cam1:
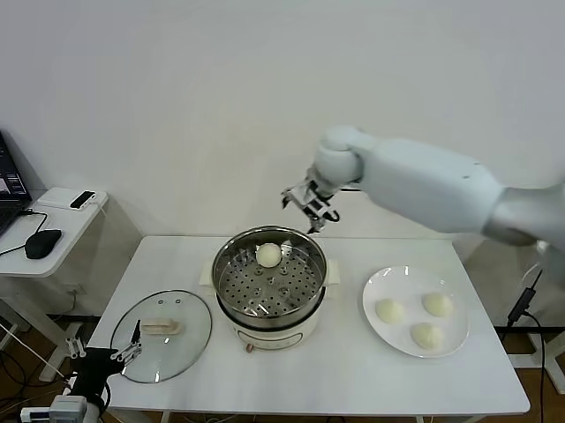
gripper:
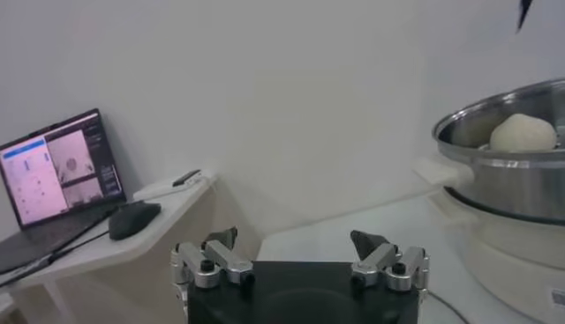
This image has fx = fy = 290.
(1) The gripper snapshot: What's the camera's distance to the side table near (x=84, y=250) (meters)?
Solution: 0.486
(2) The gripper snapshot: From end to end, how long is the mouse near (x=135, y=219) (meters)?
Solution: 0.092
